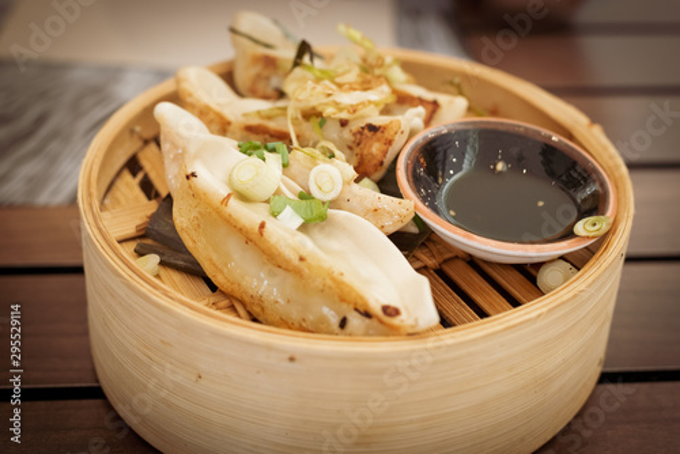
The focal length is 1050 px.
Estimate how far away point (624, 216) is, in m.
0.367
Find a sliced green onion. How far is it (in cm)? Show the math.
Position in the image: (299, 207)
Edge pixels: (269, 203), (327, 212)
Span in pixels = sqrt((327 - 269)**2 + (212 - 203)**2) = 59 px
True span ~ 1.9 cm
Distance = focal length * true span / span in pixels = 1050 * 1.9 / 59 = 33.8 cm
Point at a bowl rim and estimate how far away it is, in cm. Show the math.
Position in the image: (480, 239)
Edge pixels: (396, 169), (614, 215)
Span in pixels = sqrt((614 - 396)**2 + (215 - 169)**2) = 223 px
True span ~ 7.4 cm
Distance = focal length * true span / span in pixels = 1050 * 7.4 / 223 = 34.8 cm
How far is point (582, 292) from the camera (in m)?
0.332
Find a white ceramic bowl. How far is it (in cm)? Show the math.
Position in the image: (514, 162)
Edge pixels: (397, 162), (615, 211)
Span in pixels = sqrt((615 - 397)**2 + (211 - 162)**2) = 223 px
True span ~ 8.2 cm
Distance = focal length * true span / span in pixels = 1050 * 8.2 / 223 = 38.6 cm
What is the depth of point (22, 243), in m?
0.446
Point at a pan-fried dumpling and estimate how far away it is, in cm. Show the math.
Position in the image: (283, 254)
Edge pixels: (161, 146), (419, 330)
Span in pixels = sqrt((419 - 161)**2 + (330 - 146)**2) = 317 px
True span ~ 10.3 cm
Distance = focal length * true span / span in pixels = 1050 * 10.3 / 317 = 34.1 cm
